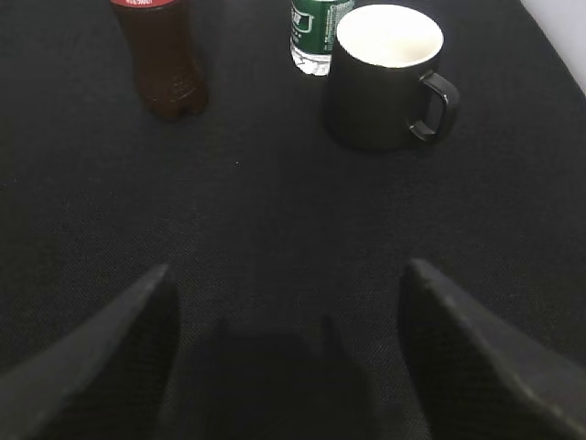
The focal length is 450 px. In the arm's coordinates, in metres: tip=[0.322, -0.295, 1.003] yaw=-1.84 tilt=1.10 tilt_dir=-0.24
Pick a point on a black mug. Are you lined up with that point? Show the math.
Black mug: pixel (385, 77)
Spot straight below the gripper: (305, 437)
Gap right in the image ≈ 0.069 m
Gap up in the image ≈ 0.226 m
Image right, in the arm's axes = (cos(yaw), sin(yaw)) = (cos(-1.84), sin(-1.84)) = (-0.266, -0.964)
Image up, in the arm's axes = (-sin(yaw), cos(yaw)) = (0.964, -0.266)
Move = gap right · image right + gap up · image up = 0.069 · (-0.266, -0.964) + 0.226 · (0.964, -0.266) = (0.200, -0.127) m
New position = tip + move = (0.322, -0.295) + (0.200, -0.127) = (0.522, -0.422) m
Distance to move = √(0.200² + (-0.127)²) = 0.237 m
Lined up (within 0.02 m)? 0.237 ≥ 0.02, so no
